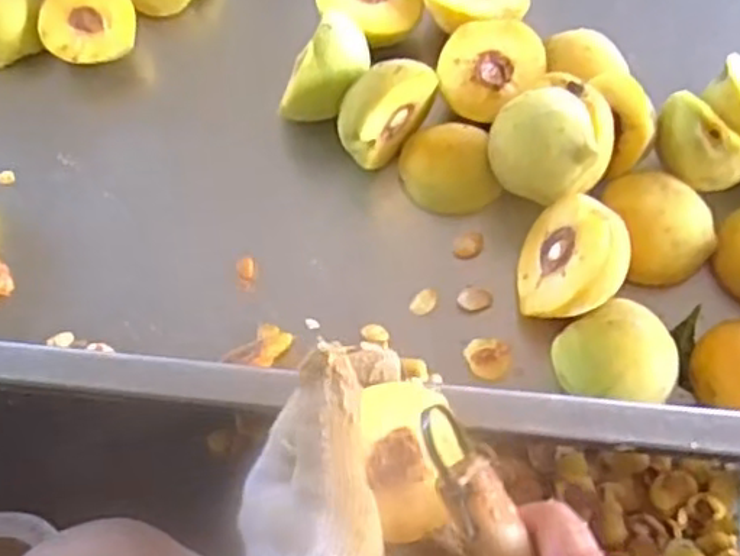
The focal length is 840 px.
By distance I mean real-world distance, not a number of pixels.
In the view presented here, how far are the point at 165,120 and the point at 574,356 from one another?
0.965 ft

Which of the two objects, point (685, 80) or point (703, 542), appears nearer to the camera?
point (685, 80)

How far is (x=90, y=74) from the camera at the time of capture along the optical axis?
0.577m

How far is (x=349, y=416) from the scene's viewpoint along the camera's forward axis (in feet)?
1.025

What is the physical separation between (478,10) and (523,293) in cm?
18.1

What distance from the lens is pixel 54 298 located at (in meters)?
0.490

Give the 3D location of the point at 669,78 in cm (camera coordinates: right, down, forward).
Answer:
(19.3, -12.8, 54.3)

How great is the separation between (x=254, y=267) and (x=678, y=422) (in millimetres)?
242

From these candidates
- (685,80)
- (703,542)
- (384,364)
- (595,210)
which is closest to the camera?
(384,364)

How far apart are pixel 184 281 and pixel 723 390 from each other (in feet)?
0.978

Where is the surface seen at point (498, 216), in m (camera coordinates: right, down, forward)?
(0.077, -0.037, 0.498)

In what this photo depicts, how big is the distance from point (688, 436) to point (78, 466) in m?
0.690

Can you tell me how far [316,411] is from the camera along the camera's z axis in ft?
1.016

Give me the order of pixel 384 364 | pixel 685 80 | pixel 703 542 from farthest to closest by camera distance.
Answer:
pixel 703 542, pixel 685 80, pixel 384 364

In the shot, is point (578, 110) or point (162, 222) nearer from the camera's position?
point (578, 110)

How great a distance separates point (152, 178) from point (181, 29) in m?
0.132

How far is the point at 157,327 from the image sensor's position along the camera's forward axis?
47.3cm

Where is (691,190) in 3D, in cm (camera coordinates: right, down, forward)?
(17.6, -4.8, 46.1)

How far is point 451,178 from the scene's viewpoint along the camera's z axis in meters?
0.494

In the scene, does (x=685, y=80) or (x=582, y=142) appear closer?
(x=582, y=142)

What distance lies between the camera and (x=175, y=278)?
0.484 metres

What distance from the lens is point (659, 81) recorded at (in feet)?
1.769

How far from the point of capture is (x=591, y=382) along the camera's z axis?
1.421 feet
